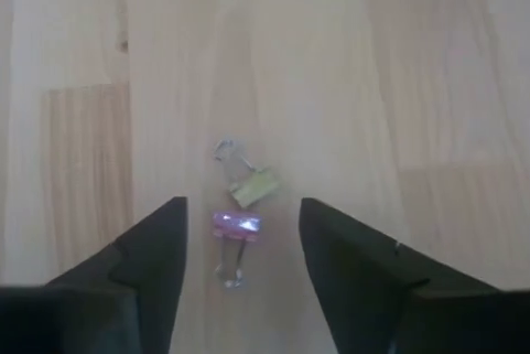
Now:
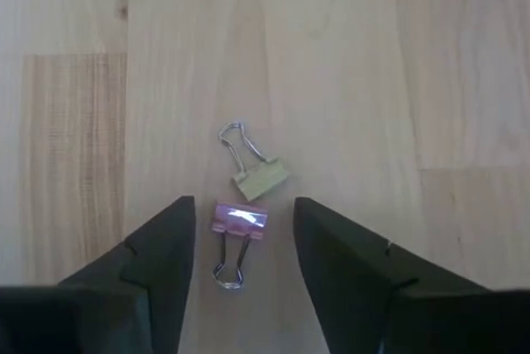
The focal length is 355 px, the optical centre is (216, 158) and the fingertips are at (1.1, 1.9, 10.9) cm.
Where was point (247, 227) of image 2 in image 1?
[243, 230]
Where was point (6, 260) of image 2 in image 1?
[35, 264]
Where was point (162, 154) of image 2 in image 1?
[164, 171]
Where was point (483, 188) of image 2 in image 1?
[458, 184]
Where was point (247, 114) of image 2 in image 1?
[236, 129]
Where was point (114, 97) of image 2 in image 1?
[120, 122]
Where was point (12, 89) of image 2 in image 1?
[36, 121]
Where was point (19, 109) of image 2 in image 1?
[42, 137]
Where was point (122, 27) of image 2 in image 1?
[124, 59]
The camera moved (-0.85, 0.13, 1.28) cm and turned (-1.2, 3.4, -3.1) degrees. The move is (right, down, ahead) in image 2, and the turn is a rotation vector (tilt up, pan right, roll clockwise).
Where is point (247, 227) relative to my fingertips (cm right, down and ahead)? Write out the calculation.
In image 1: (243, 230)
Lens distortion: small
With the camera's turn undone = (243, 230) rotated by (1.2, -3.4, 3.1) degrees = (218, 223)
Parallax in x = 218 - 247 = -29 px
Pixels from centre = 218 - 216 = 2 px
Depth = (focal length * move right - pixels from centre * move ahead) / parallax = (355 * (-0.85) - 2 * 1.28) / (-29) = (-301.75 - 2.56) / (-29) = -304.31 / (-29) = 10.5 cm
Right of the camera = (x - centre x) * depth / focal length = (247 - 216) * 10.5 / 355 = 0.9 cm
Down from the camera = (y - centre y) * depth / focal length = (227 - 158) * 10.5 / 355 = 2.0 cm
Offset = (right, down, depth) - fingertips = (0.9, 2.0, 10.5) - (1.1, 1.9, 10.9) = (-0.2, 0.1, -0.4) cm
Between the fingers? yes
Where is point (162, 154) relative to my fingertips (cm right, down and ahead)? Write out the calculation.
In image 1: (164, 171)
Lens distortion: small
With the camera's turn undone = (164, 171) rotated by (1.2, -3.4, 3.1) degrees = (142, 160)
Parallax in x = 142 - 162 = -20 px
Pixels from centre = 142 - 216 = -74 px
Depth = (focal length * move right - pixels from centre * move ahead) / parallax = (355 * (-0.85) - (-74) * 1.28) / (-20) = (-301.75 - (-94.72)) / (-20) = -207.03 / (-20) = 10.4 cm
Right of the camera = (x - centre x) * depth / focal length = (162 - 216) * 10.4 / 355 = -1.6 cm
Down from the camera = (y - centre y) * depth / focal length = (154 - 158) * 10.4 / 355 = -0.1 cm
Offset = (right, down, depth) - fingertips = (-1.6, -0.1, 10.4) - (1.1, 1.9, 10.9) = (-2.7, -2.0, -0.5) cm
Between the fingers? no
